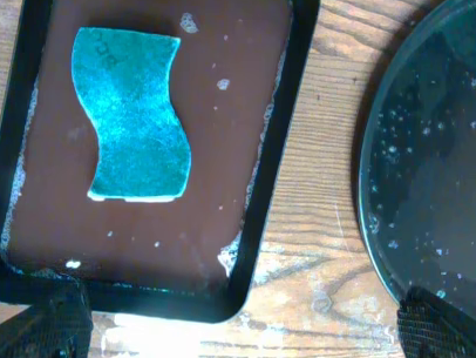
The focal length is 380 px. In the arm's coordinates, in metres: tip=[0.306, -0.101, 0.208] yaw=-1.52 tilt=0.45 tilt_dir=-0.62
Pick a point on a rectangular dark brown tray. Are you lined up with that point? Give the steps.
Rectangular dark brown tray: at (14, 288)
Spot straight below the gripper: (168, 189)
Error right in the image ≈ -0.108 m
Error up in the image ≈ -0.069 m
Image right, in the arm's axes = (cos(yaw), sin(yaw)) = (cos(-1.52), sin(-1.52)) = (0.051, -0.999)
Image up, in the arm's axes = (-sin(yaw), cos(yaw)) = (0.999, 0.051)
Move = error right × image right + error up × image up = -0.108 × (0.051, -0.999) + (-0.069) × (0.999, 0.051) = (-0.074, 0.104) m
Target = tip + move = (0.306, -0.101) + (-0.074, 0.104) = (0.232, 0.003) m
Distance to move = √((-0.074)² + 0.104²) = 0.128 m
Lined up (within 0.02 m)? 0.128 ≥ 0.02, so no
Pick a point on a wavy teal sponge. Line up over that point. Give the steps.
Wavy teal sponge: at (121, 59)
Spot straight below the gripper: (168, 189)
Error right in the image ≈ -0.030 m
Error up in the image ≈ 0.090 m
Image right, in the arm's axes = (cos(yaw), sin(yaw)) = (cos(-1.52), sin(-1.52)) = (0.051, -0.999)
Image up, in the arm's axes = (-sin(yaw), cos(yaw)) = (0.999, 0.051)
Move = error right × image right + error up × image up = -0.030 × (0.051, -0.999) + 0.090 × (0.999, 0.051) = (0.088, 0.035) m
Target = tip + move = (0.306, -0.101) + (0.088, 0.035) = (0.394, -0.066) m
Distance to move = √(0.088² + 0.035²) = 0.095 m
Lined up already (within 0.02 m)? 0.095 ≥ 0.02, so no
